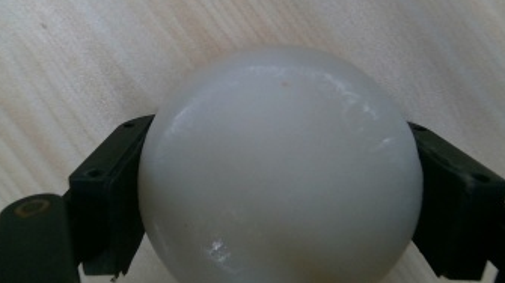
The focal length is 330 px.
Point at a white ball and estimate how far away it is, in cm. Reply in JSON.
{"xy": [282, 178], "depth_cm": 6.8}
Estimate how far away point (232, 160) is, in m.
0.068
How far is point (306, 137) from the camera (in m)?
0.068
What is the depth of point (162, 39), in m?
0.101
